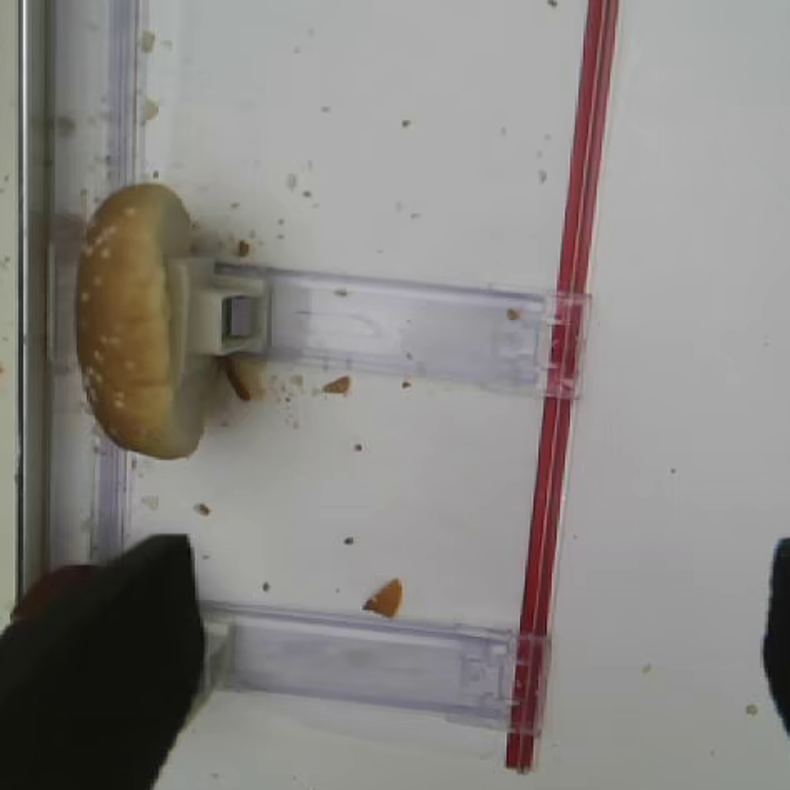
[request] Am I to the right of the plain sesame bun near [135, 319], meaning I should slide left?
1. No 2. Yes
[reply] 2
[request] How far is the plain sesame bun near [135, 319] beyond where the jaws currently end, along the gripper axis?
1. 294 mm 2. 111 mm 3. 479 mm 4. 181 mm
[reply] 2
